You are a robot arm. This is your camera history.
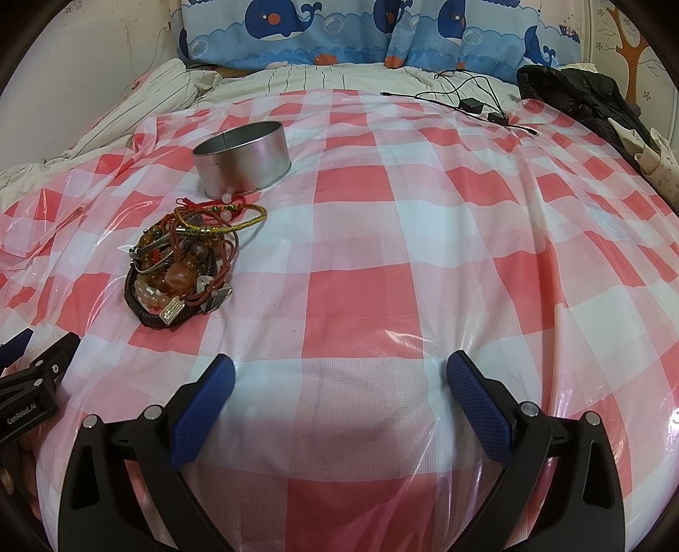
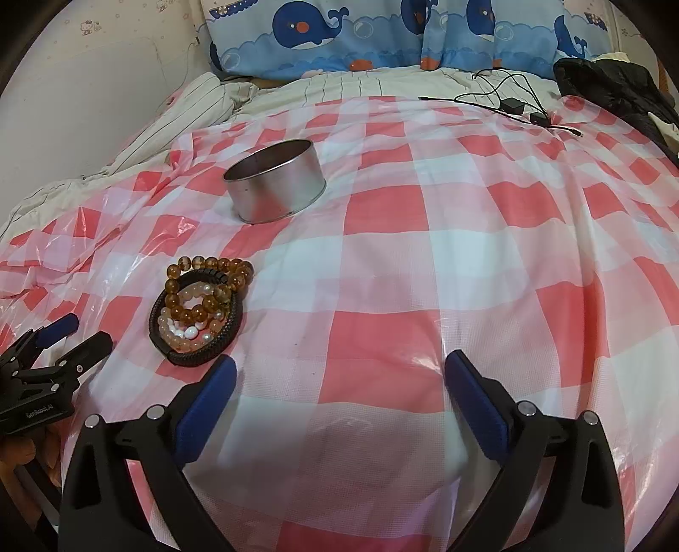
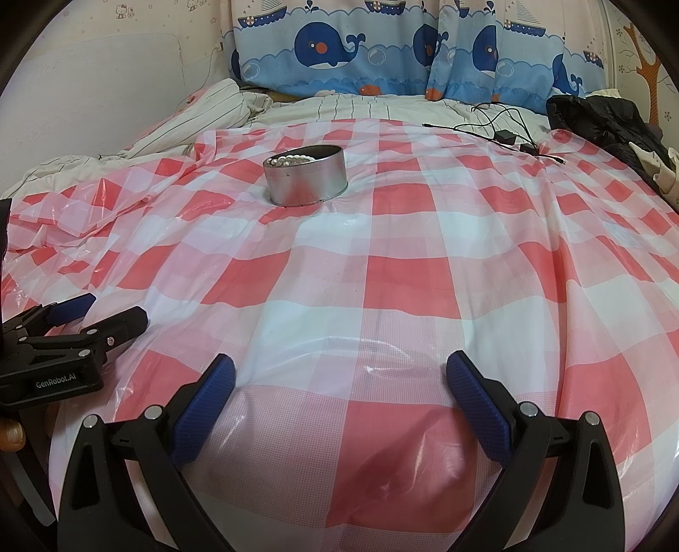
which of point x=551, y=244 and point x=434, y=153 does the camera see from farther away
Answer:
Point x=434, y=153.
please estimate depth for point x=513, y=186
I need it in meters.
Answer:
0.233 metres.
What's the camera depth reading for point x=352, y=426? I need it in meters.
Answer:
0.093 metres.
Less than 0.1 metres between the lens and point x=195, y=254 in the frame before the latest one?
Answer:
No.
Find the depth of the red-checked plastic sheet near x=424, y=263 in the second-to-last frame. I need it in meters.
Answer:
0.145 metres.
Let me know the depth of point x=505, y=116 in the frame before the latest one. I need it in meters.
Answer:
0.331 metres.
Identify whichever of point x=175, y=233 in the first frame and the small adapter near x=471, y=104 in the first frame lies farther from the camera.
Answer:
The small adapter near x=471, y=104 in the first frame.
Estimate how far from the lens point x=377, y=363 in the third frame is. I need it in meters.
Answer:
0.115 metres.
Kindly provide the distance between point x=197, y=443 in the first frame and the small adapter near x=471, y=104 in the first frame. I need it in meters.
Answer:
0.739 metres.
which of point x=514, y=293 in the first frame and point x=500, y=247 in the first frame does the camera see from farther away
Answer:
Point x=500, y=247 in the first frame.
